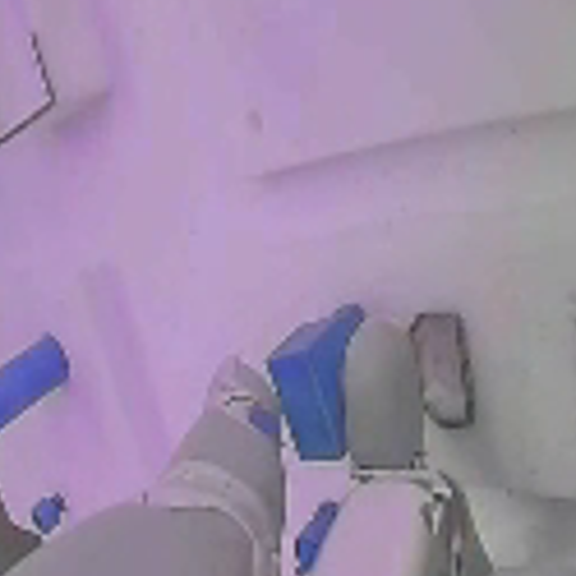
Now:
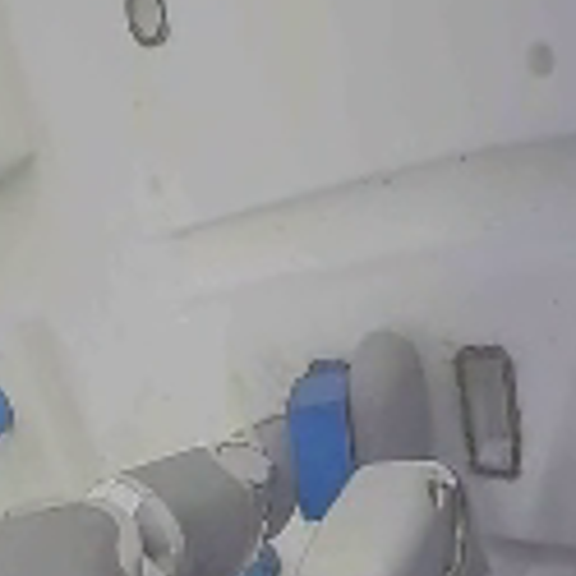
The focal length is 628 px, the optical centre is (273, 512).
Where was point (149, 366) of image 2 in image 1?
[229, 316]
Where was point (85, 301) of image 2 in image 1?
[160, 246]
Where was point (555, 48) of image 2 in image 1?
out of view
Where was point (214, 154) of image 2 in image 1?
[329, 87]
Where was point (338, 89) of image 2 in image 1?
[475, 27]
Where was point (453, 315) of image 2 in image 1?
out of view
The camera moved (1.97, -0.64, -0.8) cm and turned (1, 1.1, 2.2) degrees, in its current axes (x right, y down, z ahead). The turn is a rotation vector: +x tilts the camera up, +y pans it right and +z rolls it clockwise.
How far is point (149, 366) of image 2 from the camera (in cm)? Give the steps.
Match in image 1: (229, 316)
Lens distortion: too large to triangulate
Depth ~ 18.6 cm
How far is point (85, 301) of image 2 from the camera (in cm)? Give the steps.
Match in image 1: (160, 246)
Lens distortion: too large to triangulate
Depth ~ 19.0 cm
